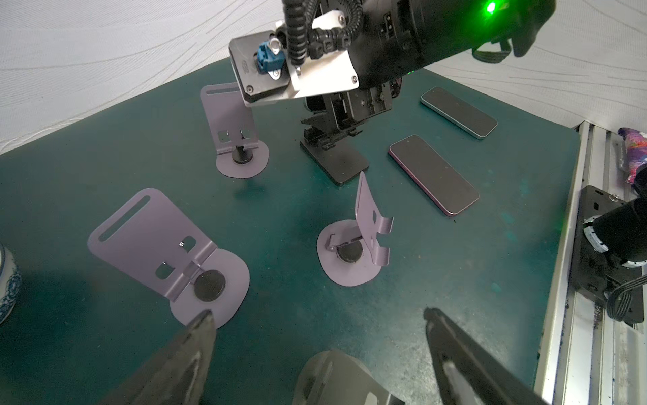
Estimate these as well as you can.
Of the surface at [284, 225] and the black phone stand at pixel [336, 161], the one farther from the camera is the black phone stand at pixel [336, 161].
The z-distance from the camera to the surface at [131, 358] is 22 centimeters.
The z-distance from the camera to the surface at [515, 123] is 46 centimeters.
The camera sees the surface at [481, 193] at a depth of 36 centimeters.
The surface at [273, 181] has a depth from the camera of 35 centimeters.
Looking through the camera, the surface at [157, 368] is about 6 centimeters away.
